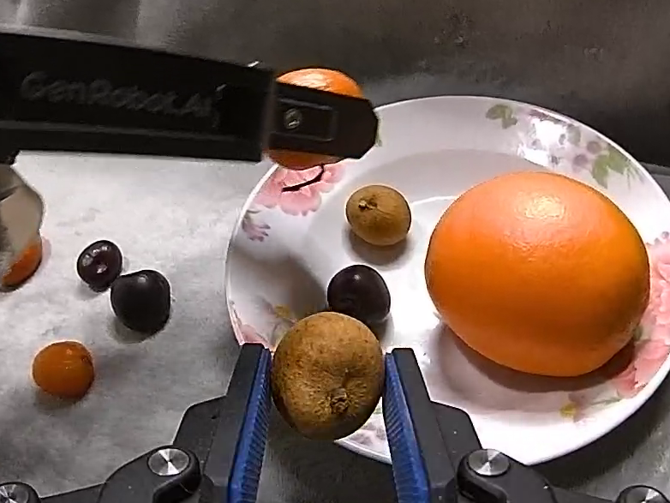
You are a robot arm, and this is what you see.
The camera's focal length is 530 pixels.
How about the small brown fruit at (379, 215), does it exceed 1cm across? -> yes
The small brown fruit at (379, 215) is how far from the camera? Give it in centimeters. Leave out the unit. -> 21.3
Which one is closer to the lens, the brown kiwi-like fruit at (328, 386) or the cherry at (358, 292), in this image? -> brown kiwi-like fruit
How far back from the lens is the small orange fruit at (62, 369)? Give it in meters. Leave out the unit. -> 0.193
